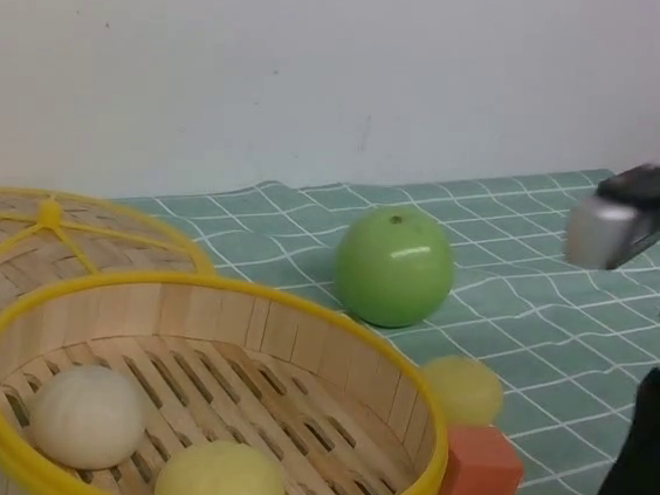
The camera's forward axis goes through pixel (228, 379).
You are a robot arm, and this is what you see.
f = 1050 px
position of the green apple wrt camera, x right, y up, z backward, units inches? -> (4.1, 2.8, -26.0)
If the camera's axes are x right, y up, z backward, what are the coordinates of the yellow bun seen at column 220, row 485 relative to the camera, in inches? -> (-0.1, -1.7, -16.6)
